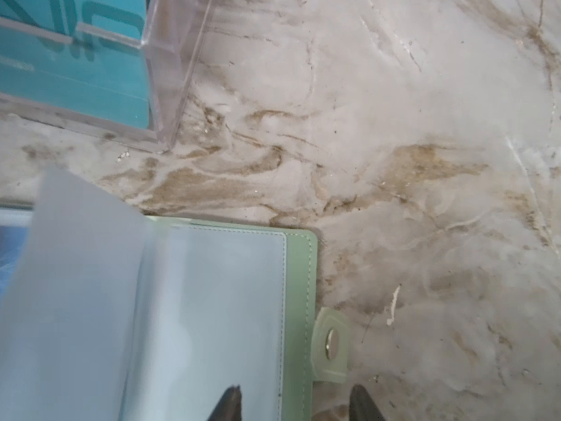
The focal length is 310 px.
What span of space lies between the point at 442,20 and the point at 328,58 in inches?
3.22

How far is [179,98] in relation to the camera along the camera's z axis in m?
0.152

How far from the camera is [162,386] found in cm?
11.8

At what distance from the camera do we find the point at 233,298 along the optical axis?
13.0cm

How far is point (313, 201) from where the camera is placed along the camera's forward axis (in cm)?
15.3

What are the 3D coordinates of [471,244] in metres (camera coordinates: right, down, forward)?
(0.101, 0.017, 0.156)

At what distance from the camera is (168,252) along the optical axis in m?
0.132

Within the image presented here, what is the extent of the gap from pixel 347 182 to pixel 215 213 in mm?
67

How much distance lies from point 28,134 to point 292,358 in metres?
0.151

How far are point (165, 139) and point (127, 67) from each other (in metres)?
0.030

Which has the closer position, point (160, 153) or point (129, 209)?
point (129, 209)

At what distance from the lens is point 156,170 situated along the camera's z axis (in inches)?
5.86

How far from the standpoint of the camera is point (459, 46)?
0.188m

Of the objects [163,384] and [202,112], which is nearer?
[163,384]

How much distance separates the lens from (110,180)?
0.477ft

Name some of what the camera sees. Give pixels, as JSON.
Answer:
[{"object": "loose sleeve page", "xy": [68, 312]}]

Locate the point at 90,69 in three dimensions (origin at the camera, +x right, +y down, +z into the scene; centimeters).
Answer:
(-7.6, -5.3, 13.2)

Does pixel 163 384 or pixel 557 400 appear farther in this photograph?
pixel 557 400
